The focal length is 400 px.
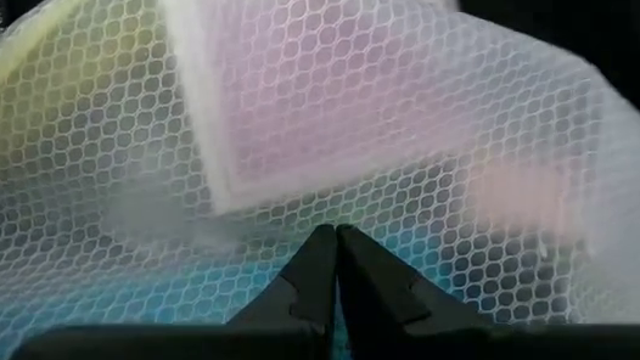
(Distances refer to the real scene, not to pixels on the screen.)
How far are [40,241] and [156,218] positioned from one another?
0.04 meters

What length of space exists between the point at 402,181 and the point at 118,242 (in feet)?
0.29

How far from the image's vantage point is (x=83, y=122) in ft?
0.37

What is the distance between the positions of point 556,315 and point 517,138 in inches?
2.26

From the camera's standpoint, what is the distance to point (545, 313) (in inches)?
4.97

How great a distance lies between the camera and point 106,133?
0.376 ft

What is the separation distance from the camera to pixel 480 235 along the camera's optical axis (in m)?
0.12

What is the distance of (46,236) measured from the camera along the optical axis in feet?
0.38

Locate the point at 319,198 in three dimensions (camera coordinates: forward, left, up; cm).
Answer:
(12.3, 0.0, -0.6)

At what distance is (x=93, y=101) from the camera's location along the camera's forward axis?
0.11 m

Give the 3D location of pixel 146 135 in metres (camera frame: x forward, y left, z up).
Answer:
(0.116, 0.052, 0.013)

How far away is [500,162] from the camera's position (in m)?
0.13

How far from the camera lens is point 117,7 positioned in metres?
0.11

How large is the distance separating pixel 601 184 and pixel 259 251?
11.3 centimetres
